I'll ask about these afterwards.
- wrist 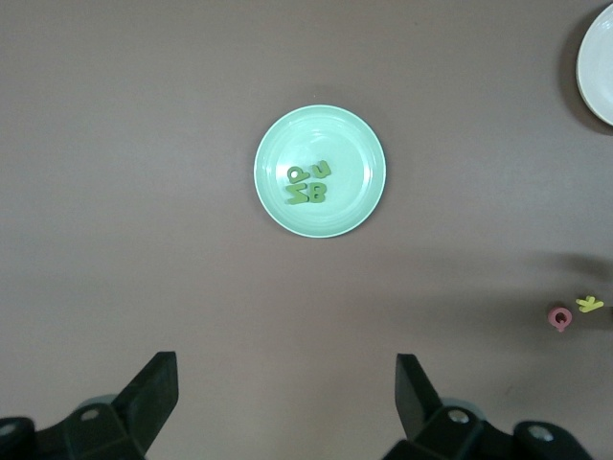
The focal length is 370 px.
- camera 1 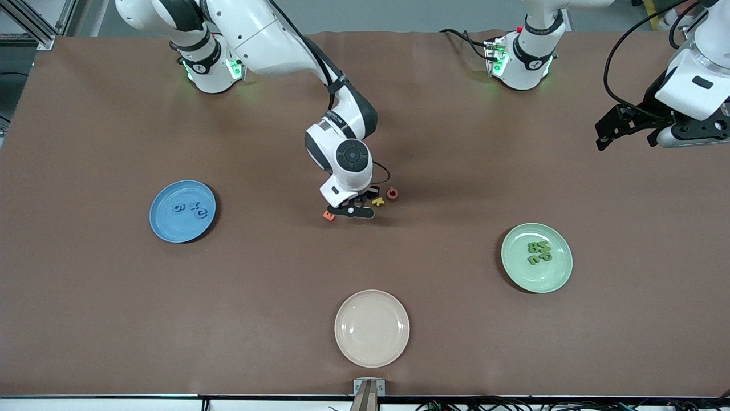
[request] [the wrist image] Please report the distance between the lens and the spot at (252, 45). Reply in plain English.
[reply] Looks like 0.57 m.
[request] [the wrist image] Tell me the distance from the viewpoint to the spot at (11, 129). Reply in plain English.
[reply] I'd estimate 0.60 m.
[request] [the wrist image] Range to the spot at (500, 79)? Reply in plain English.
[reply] Its depth is about 0.56 m.
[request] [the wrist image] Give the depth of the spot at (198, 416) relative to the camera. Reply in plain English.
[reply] Close to 0.63 m.
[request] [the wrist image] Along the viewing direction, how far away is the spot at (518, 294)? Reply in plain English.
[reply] 0.59 m or so.
